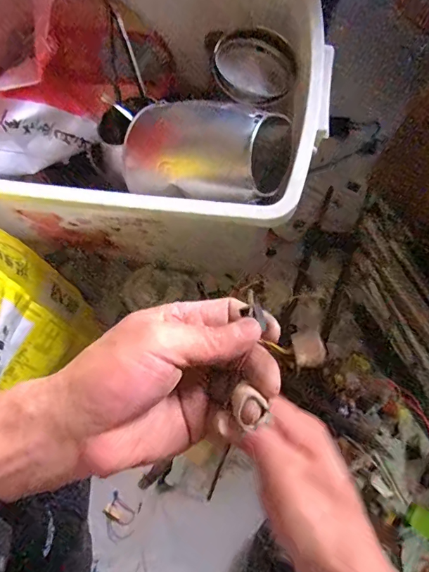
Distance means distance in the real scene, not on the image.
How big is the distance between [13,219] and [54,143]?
0.12m

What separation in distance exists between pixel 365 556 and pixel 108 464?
14.9 cm

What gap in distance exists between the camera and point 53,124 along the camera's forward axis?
591 mm

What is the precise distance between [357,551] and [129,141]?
48.1 cm

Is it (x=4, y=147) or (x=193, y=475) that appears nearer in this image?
(x=4, y=147)

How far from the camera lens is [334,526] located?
9.35 inches

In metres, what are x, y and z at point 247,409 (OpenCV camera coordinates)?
(0.016, 0.062, 0.216)

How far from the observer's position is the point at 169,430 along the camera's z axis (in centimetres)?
24.4

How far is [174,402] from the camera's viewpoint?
0.25 meters

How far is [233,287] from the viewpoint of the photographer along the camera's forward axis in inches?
29.55

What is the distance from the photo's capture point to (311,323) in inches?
28.14

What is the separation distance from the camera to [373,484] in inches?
26.03

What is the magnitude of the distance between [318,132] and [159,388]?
15.69 inches

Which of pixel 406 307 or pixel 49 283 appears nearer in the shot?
pixel 49 283

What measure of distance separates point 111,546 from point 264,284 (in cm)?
47.7

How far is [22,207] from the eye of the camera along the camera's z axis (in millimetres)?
551

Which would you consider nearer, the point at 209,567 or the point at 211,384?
the point at 211,384

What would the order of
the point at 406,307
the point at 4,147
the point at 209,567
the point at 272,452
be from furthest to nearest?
the point at 406,307
the point at 209,567
the point at 4,147
the point at 272,452

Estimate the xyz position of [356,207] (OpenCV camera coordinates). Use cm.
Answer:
(25.2, -13.8, 76.1)

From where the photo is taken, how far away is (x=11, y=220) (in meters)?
0.58

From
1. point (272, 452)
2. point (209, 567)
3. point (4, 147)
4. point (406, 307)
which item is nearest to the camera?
point (272, 452)

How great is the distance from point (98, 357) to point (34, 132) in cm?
45.8

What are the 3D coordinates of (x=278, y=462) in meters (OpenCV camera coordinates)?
(0.037, 0.103, 0.252)
